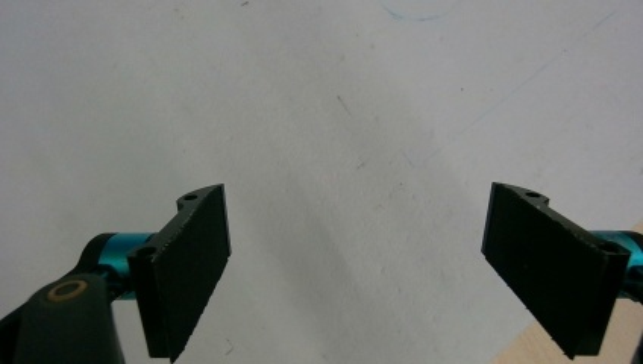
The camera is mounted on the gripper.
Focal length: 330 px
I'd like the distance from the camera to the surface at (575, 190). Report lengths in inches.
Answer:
Close to 8.8 in.
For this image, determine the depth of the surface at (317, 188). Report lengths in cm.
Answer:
Its depth is about 20.1 cm.
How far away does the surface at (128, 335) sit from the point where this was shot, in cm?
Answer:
About 17.8 cm.
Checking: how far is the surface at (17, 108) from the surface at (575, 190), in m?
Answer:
It's about 0.351 m.
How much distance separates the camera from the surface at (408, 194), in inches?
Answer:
I'd say 8.2 in.
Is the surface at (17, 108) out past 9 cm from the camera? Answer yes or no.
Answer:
Yes
